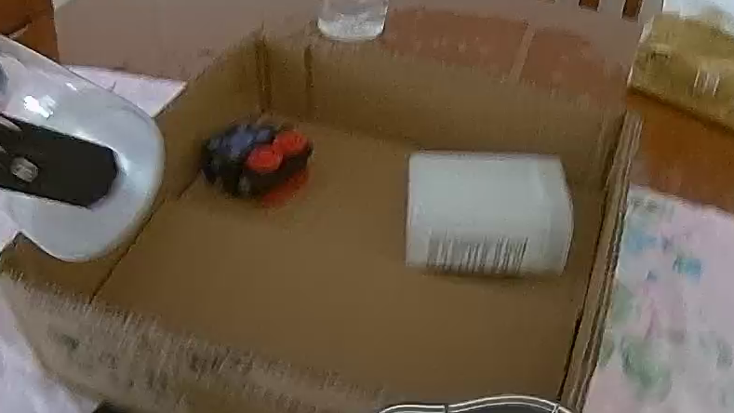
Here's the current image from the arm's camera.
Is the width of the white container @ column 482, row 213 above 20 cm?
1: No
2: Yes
1: No
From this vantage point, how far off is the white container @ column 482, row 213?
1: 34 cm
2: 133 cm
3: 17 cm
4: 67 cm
1: 34 cm
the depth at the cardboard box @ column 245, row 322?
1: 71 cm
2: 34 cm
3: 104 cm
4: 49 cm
2: 34 cm
